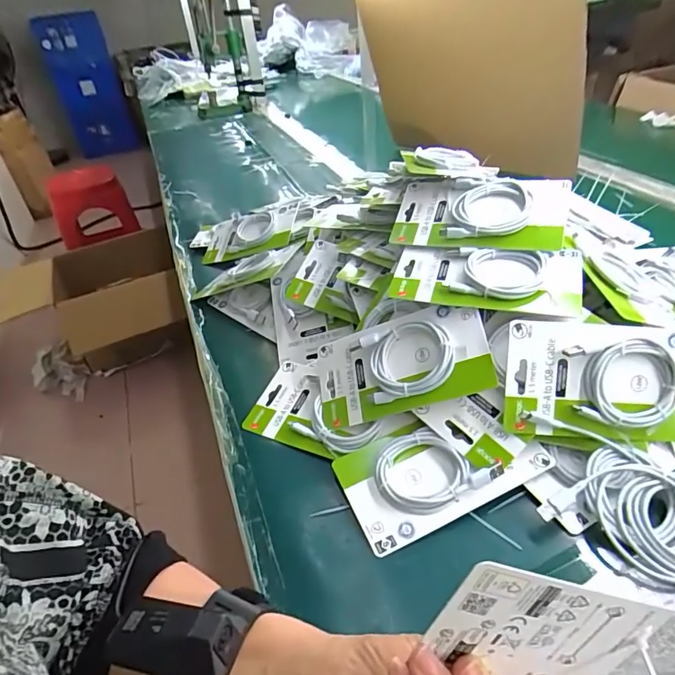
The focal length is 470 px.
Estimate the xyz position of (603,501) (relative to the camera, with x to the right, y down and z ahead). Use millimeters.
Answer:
(218, 134, 386)

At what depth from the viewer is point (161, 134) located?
166.2cm

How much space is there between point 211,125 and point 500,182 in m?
1.382

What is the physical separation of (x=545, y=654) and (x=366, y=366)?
309 millimetres

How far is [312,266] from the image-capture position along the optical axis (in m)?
0.623

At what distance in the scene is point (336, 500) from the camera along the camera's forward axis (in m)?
0.429

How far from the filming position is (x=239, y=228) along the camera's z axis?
0.829 meters

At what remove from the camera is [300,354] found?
594mm

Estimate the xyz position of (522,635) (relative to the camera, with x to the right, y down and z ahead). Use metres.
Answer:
(0.077, 0.124, 0.197)

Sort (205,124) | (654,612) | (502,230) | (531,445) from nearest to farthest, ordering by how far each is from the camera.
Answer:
1. (654,612)
2. (531,445)
3. (502,230)
4. (205,124)

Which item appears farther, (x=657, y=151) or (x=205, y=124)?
(x=205, y=124)

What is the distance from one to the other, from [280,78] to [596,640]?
2.470 metres

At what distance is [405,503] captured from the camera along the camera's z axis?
40.5 centimetres

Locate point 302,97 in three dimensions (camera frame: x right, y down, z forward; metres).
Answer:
(-0.171, -1.178, 2.319)

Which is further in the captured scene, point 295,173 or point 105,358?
point 105,358

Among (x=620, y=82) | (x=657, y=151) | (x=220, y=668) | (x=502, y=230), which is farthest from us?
(x=620, y=82)

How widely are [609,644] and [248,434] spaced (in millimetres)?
374

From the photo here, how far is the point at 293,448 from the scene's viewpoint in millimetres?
486

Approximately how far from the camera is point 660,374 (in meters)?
0.414

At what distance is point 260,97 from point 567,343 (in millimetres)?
1722

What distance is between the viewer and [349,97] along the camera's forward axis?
2.101m

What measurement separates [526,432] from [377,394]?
0.139 metres

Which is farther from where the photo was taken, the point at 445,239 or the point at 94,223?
the point at 94,223
